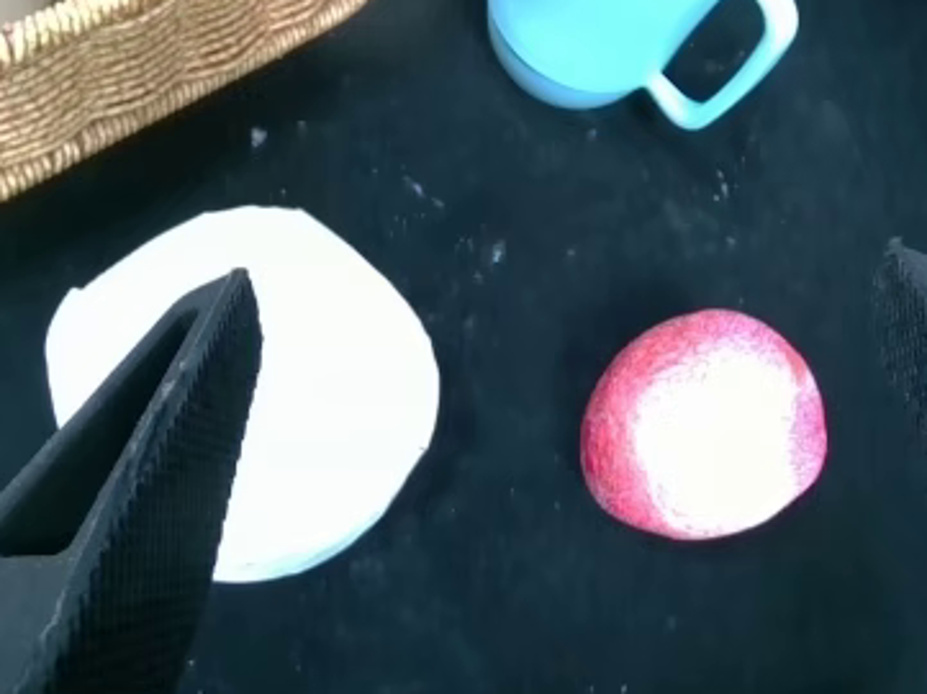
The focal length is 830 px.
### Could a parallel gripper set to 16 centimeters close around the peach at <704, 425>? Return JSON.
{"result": true}

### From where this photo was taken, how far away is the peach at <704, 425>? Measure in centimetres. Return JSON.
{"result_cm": 22.7}

